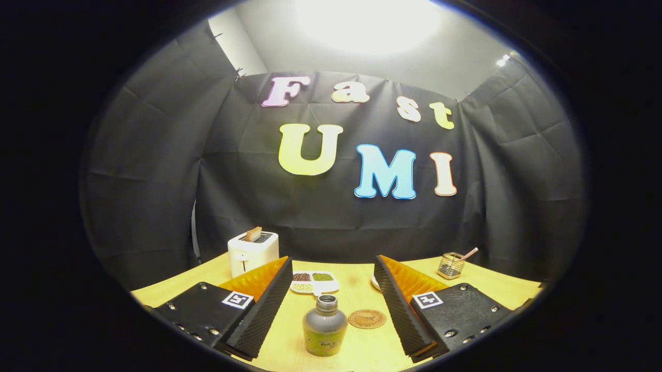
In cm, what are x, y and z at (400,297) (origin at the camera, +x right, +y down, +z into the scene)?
(3.6, 6.8, 7.3)

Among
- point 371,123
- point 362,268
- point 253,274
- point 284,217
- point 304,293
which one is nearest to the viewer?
point 253,274

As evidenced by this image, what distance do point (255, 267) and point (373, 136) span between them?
2.693 feet

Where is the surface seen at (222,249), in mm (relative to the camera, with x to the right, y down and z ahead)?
(-580, 337, 682)

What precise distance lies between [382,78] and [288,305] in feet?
4.818

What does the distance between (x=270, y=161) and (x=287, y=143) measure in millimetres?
130

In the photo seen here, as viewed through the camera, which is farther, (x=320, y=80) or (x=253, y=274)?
(x=320, y=80)

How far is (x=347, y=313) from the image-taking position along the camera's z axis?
0.904ft

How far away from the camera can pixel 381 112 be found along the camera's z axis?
847mm

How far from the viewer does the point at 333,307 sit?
19.4 cm

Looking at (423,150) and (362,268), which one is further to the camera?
(423,150)

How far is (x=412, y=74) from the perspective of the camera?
0.943 meters

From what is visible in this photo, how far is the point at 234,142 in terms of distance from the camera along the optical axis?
74.3cm

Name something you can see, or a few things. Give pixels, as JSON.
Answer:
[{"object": "round brown coaster", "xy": [367, 318]}, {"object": "wooden table", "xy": [357, 356]}]

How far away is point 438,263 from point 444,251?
0.674 feet

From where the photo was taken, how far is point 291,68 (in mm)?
886

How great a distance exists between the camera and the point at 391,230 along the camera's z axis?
74.7 cm

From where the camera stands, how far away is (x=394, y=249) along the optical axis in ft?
2.416
